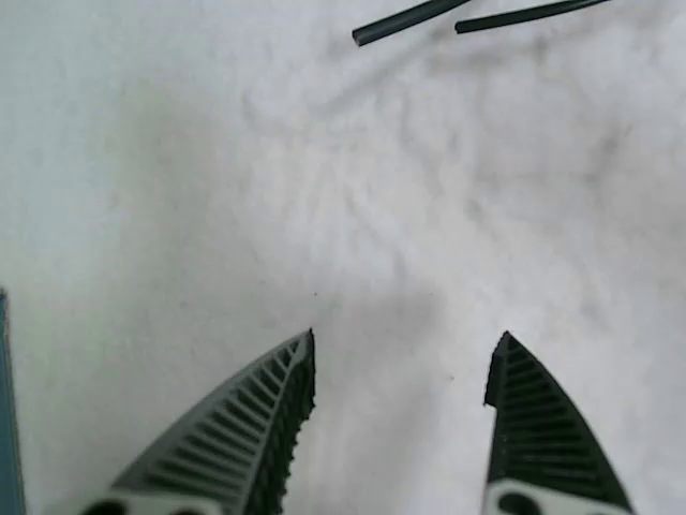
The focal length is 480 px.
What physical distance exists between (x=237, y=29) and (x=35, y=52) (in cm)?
8.6

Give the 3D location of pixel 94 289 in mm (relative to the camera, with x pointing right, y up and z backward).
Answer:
(-90, -11, -175)

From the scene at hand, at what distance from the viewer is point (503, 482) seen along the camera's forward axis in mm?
78

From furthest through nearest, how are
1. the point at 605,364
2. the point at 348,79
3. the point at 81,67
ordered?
the point at 81,67, the point at 348,79, the point at 605,364

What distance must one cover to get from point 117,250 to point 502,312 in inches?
5.23

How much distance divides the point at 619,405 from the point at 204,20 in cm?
18.2

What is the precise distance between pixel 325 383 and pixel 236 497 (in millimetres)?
76

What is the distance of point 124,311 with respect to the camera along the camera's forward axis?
0.561 feet

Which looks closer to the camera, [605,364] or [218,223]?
[605,364]

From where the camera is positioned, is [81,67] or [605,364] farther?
[81,67]

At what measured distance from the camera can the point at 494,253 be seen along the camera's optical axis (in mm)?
145

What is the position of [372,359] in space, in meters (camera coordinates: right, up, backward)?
(0.009, -0.031, -0.150)

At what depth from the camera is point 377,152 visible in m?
0.156

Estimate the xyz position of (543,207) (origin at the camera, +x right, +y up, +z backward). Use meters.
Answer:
(0.059, 0.015, -0.143)

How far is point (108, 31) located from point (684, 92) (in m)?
0.195

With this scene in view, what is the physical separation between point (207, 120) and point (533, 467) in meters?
0.145

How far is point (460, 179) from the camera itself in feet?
0.489

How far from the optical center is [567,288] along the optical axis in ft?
0.458

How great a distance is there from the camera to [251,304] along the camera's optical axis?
16.1 cm

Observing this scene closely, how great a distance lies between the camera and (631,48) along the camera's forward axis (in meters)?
0.141

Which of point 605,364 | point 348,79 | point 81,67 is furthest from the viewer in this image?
point 81,67

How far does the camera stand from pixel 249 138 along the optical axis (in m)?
0.166

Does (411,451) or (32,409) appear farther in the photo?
(32,409)
